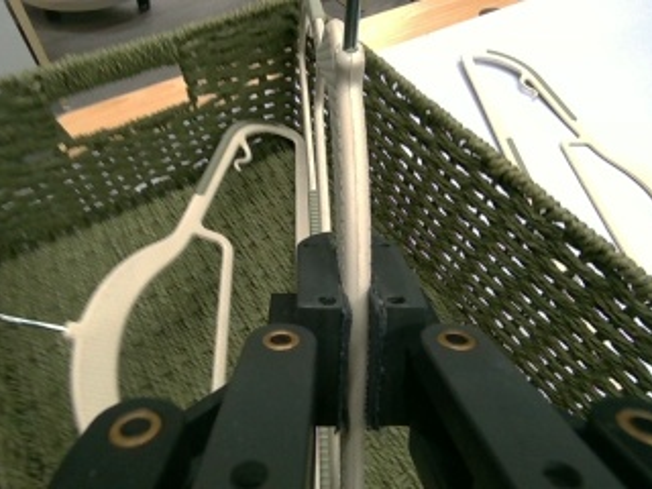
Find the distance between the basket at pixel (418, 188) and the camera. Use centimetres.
26.8cm

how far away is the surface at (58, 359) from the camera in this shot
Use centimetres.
25.2cm

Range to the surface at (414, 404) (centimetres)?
8.0cm

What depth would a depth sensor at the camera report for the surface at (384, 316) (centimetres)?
8.0cm

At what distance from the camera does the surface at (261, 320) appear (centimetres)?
27.7cm

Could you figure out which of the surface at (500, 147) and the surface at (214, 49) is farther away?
the surface at (500, 147)

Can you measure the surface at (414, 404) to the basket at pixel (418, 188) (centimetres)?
20.2cm

